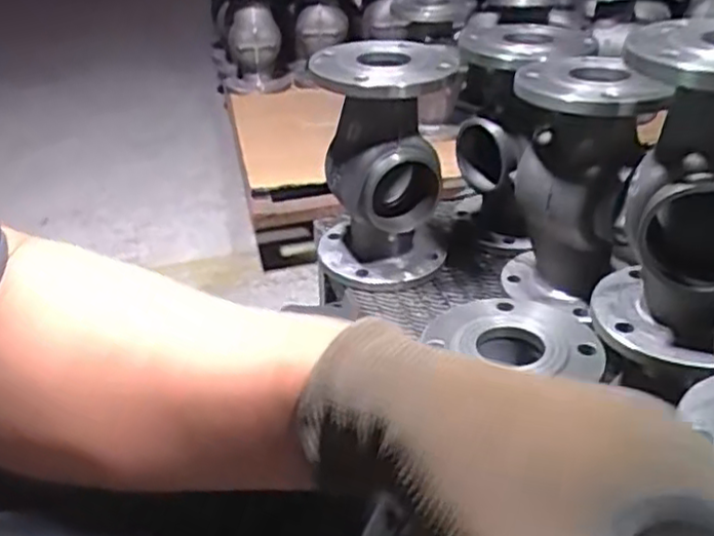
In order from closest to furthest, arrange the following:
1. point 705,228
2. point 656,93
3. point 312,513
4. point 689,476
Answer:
point 689,476 < point 312,513 < point 705,228 < point 656,93

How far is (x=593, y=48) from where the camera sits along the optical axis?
1.00 meters

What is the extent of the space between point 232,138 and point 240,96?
13.7cm

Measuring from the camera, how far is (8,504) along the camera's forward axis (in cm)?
34.6

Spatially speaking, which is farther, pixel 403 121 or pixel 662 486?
pixel 403 121

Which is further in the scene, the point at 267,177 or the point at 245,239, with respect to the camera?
the point at 267,177

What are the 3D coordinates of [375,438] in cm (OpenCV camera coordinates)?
(0.6, 5.6, 23.7)

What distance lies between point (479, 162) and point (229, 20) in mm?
1009

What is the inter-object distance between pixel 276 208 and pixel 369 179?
45.5 centimetres

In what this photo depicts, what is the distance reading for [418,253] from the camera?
99.5 centimetres

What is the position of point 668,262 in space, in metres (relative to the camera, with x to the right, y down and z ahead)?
(0.293, -0.005, 0.686)

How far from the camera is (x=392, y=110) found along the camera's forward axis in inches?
34.36

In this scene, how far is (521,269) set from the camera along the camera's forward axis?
97.3 centimetres

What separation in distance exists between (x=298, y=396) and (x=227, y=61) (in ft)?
6.87

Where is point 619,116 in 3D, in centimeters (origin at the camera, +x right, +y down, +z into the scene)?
(27.9, -16.1, 77.6)

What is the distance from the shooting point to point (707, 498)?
8.20 inches

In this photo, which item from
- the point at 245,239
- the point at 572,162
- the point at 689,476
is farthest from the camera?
the point at 245,239

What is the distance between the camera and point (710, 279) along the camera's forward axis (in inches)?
25.58

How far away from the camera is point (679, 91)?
609 millimetres

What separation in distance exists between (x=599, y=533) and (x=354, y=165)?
2.402 feet

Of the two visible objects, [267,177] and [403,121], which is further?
[267,177]

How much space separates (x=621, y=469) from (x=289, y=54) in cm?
194.6

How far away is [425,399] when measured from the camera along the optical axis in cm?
22.9
